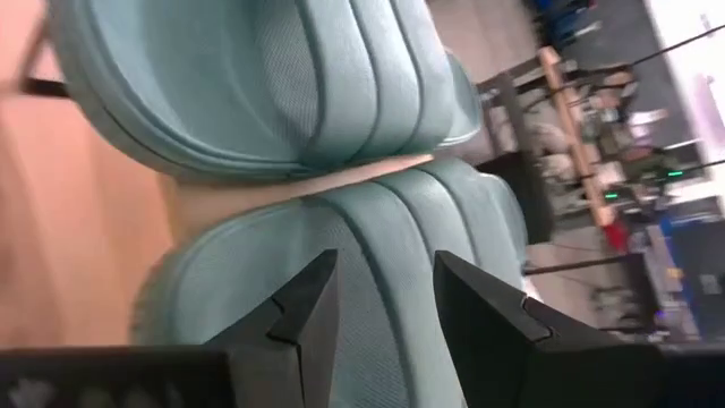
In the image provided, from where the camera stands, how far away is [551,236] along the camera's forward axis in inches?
87.68

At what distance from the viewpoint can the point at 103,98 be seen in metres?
0.09

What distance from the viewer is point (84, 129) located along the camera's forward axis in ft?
0.78

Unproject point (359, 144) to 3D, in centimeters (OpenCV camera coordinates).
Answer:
(-0.1, -2.0, 13.2)

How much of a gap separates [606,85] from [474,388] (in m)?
3.16

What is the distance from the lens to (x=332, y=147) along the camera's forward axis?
0.13 m

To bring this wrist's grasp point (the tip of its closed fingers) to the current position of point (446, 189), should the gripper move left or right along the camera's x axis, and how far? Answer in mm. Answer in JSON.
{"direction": "right", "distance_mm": 22}

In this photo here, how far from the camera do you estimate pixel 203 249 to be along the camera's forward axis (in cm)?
9.8

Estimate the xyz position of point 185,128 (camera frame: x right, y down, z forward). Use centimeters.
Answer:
(-4.5, -1.9, 9.5)

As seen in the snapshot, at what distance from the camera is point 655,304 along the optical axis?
2346mm

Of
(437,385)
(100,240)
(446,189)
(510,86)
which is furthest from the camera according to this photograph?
(510,86)

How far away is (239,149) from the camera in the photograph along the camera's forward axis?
0.358 feet

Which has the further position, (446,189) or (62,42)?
(446,189)

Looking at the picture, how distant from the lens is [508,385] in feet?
0.22

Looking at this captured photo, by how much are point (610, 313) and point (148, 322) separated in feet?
10.92

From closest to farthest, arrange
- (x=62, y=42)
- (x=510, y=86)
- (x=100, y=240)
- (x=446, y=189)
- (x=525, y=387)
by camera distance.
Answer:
(x=525, y=387) → (x=62, y=42) → (x=446, y=189) → (x=100, y=240) → (x=510, y=86)

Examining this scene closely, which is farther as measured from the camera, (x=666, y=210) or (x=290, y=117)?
(x=666, y=210)

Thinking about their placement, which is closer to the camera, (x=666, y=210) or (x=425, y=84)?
(x=425, y=84)

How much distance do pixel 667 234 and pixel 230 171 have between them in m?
3.04

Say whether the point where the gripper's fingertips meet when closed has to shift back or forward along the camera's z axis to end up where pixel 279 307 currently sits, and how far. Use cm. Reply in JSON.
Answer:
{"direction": "back", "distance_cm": 3.9}

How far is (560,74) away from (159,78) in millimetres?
2979

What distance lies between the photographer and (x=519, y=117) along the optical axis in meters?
2.57

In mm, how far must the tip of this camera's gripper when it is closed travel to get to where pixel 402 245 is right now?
10

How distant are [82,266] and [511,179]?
2382 millimetres

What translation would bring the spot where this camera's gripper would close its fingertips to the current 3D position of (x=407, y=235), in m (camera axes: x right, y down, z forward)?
(0.004, -0.007, 0.012)

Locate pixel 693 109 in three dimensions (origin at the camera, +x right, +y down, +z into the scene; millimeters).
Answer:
(2850, -785, 3139)

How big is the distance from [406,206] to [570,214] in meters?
3.05
